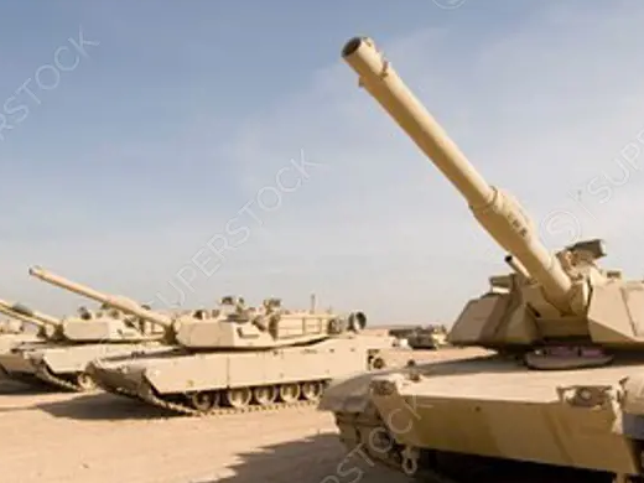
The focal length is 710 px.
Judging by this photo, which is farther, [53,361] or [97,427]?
[53,361]

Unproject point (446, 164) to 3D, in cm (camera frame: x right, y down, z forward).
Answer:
(91, -56, 529)

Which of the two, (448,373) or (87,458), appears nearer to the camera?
(448,373)

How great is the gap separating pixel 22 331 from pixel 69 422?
61.0 feet

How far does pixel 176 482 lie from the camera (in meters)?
7.77

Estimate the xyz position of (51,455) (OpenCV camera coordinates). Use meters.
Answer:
(-3.67, 2.91, 9.47)

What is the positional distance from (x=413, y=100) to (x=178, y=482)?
5.08 metres

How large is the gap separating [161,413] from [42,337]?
761cm

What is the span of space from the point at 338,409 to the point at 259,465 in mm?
2419

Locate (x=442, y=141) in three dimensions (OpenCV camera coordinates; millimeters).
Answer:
(871, -709, 5208)

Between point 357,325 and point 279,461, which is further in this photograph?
point 357,325

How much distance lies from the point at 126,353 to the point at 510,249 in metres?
12.0

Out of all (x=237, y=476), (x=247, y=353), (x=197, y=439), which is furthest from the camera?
(x=247, y=353)

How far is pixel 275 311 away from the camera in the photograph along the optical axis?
14687 mm

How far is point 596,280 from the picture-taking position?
6.88 meters

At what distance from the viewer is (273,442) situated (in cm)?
1013

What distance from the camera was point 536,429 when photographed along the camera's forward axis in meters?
5.07

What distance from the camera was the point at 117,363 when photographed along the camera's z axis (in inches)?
524

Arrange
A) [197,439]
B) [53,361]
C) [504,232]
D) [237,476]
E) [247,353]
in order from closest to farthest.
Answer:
1. [504,232]
2. [237,476]
3. [197,439]
4. [247,353]
5. [53,361]

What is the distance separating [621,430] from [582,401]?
296 mm

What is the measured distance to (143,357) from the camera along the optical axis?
14.3 metres

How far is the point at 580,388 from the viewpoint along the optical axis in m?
4.78

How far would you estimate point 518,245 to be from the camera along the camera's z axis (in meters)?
5.83
